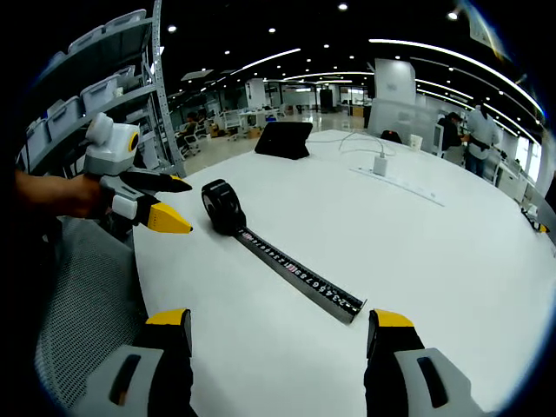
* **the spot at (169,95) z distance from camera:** 392 centimetres
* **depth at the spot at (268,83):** 448 centimetres
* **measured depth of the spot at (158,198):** 49 centimetres
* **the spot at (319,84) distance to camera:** 448 centimetres
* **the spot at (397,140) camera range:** 86 centimetres
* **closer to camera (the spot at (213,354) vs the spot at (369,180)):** the spot at (213,354)
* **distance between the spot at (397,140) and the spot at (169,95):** 612 centimetres
